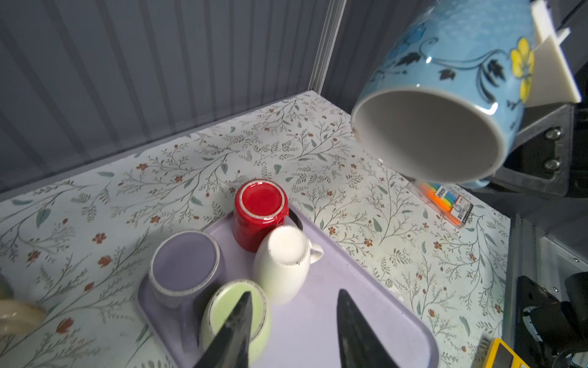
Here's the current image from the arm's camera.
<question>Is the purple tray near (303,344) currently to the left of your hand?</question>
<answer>No.</answer>
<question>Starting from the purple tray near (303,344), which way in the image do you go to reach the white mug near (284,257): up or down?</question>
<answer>up</answer>
